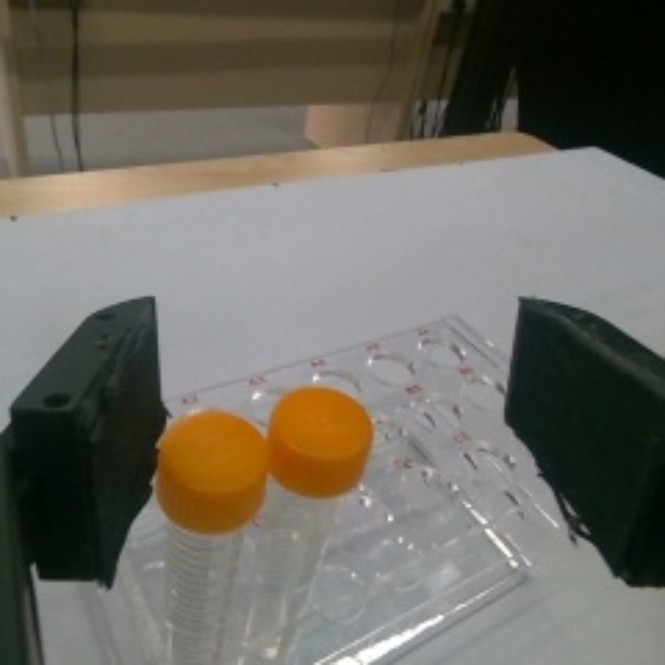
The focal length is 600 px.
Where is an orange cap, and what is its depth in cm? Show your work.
Position in the image: (211, 472)
Endpoints: (206, 533), (217, 412)
Apparent size = √((217 − 206)² + (533 − 412)²) = 121 px
True size ≈ 2.2 cm
Distance = focal length × true size ÷ apparent size = 600 × 2.2 ÷ 121 = 10.9 cm
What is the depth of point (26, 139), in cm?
157.6
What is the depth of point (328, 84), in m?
1.707
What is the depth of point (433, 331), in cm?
23.3
